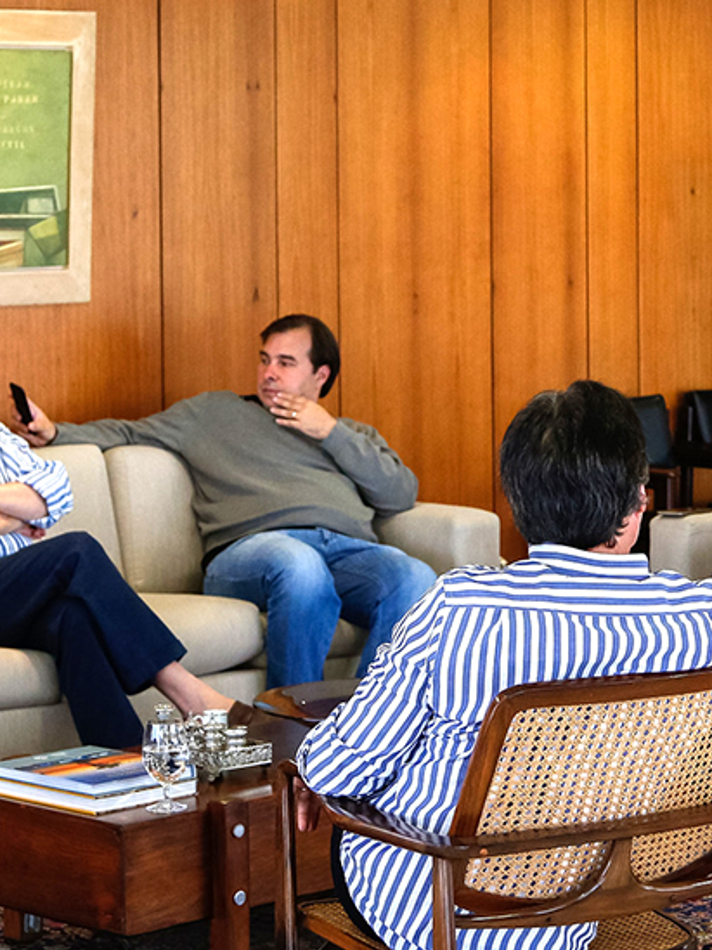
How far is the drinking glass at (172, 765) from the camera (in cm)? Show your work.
Endpoints: (163, 702), (175, 813)
Real size ≈ 20.6 cm
Size in pixels = sqrt((175 - 163)^2 + (813 - 702)^2) = 112 px
Focal length ≈ 2280 px
Depth = focal length * real size / size in pixels = 2280 * 20.6 / 112 = 419.4 cm
